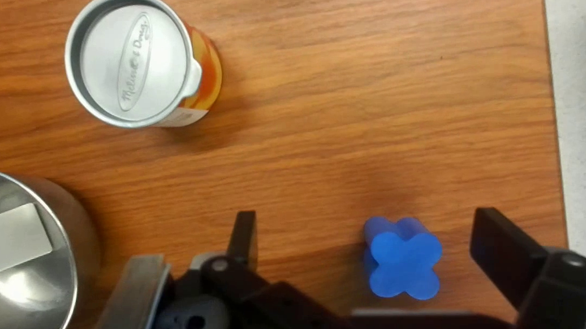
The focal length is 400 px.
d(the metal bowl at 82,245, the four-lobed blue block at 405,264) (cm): 18.2
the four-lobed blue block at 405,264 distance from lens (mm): 212
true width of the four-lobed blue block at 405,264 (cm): 4.0
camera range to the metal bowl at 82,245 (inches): 9.0
